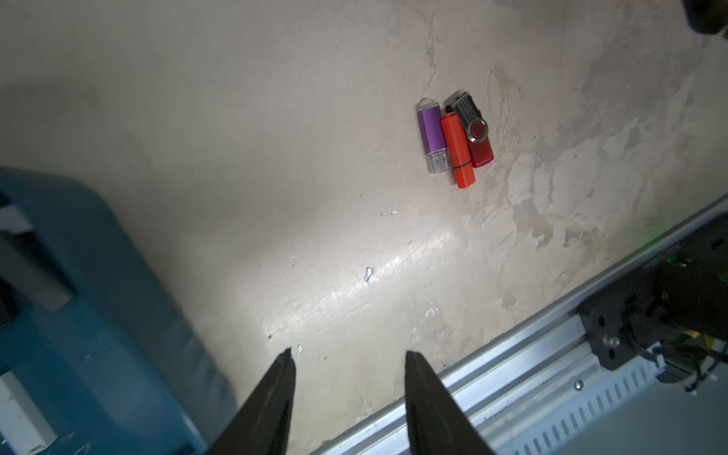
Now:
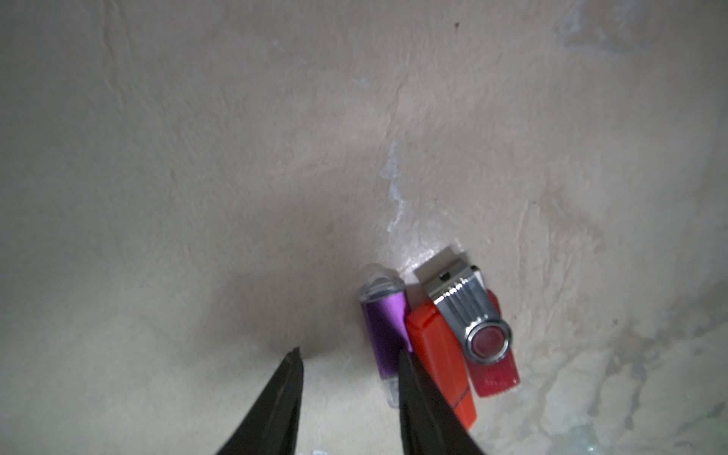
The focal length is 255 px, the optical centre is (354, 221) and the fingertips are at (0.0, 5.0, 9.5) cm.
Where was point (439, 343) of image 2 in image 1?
[456, 129]
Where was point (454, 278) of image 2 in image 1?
[461, 98]
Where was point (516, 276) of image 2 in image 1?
[487, 109]
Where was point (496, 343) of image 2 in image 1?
[481, 131]
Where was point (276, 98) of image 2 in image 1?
[383, 16]
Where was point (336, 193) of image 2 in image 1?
[407, 61]
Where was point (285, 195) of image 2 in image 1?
[385, 61]
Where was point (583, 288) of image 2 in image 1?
[517, 117]
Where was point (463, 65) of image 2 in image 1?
[458, 8]
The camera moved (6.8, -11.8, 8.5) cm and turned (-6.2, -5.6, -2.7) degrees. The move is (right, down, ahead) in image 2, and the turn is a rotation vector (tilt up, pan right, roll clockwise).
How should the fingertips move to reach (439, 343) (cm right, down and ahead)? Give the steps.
Same point in image 1: (456, 129)
Lens distortion: small
Without the rotation = (456, 129) rotated by (6.2, 5.6, 2.7) degrees = (497, 97)
Parallax in y = 97 - 343 = -246 px
Pixels from centre = 97 - 221 = -124 px
Depth = (focal length * move down - pixels from centre * move ahead) / parallax = (255 * (-11.8) - (-124) * 8.5) / (-246) = (-3009 - (-1054)) / (-246) = -1955 / (-246) = 7.9 cm
Right of the camera ~ 2.7 cm
Down from the camera ~ 3.6 cm
Offset = (right, down, depth) - fingertips = (2.7, 3.6, 7.9) - (0.0, 5.0, 9.5) = (2.7, -1.4, -1.6) cm
If I closed now, would that point be between the fingertips? no
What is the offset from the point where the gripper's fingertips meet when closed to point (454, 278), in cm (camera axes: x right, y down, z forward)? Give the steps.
Same point in image 1: (461, 98)
Lens distortion: small, but non-square pixels can throw off triangulation
Depth by eye ~ 9.0 cm
Right of the camera = (x - centre x) * depth / focal length = (454 - 354) * 9.0 / 255 = 3.5 cm
Down from the camera = (y - centre y) * depth / focal length = (278 - 221) * 9.0 / 255 = 2.0 cm
Offset = (right, down, depth) - fingertips = (3.5, 2.0, 9.0) - (0.0, 5.0, 9.5) = (3.5, -3.0, -0.5) cm
If I closed now, would that point be between the fingertips? no
